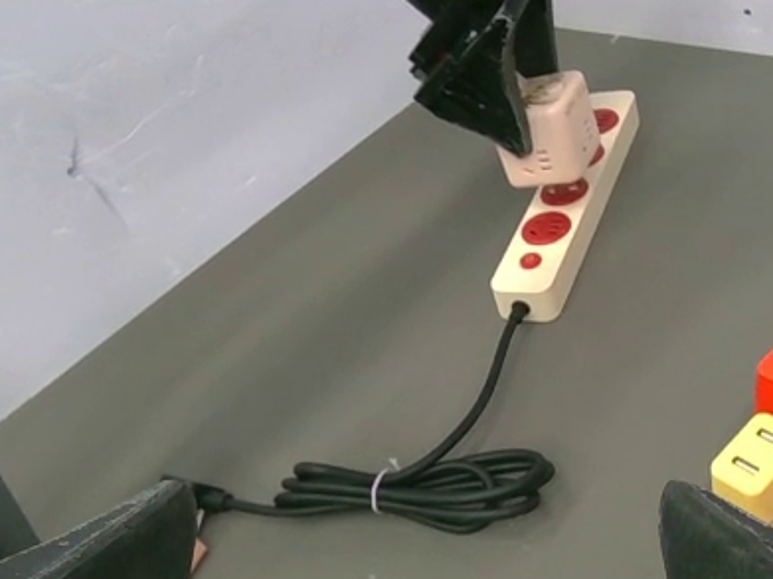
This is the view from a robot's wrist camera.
**Question:** Imagine the robot picked up the yellow plug seen at (764, 461) and placed it at the beige strip seen at (556, 240). Would it have moved the object closer to the camera or farther from the camera?
**Answer:** farther

**Question:** The yellow plug seen at (764, 461) is the destination. Which way should the pink cube adapter seen at (556, 121) be pushed: left or right?
**Answer:** right

**Question:** Is the pink cube adapter seen at (556, 121) farther from or closer to the camera than the yellow plug seen at (764, 461)? State which.
**Answer:** farther

**Question:** To bring the beige strip seen at (556, 240) over to the yellow plug seen at (764, 461), does the robot need to move it down or up in the image?
**Answer:** down

**Question:** Which way, left or right, should the yellow plug seen at (764, 461) be dragged across the image to reach the beige strip seen at (556, 240)?
**Answer:** left

**Question:** If the pink cube adapter seen at (556, 121) were slid to the yellow plug seen at (764, 461), which way would it move in the image, down or up?
**Answer:** down

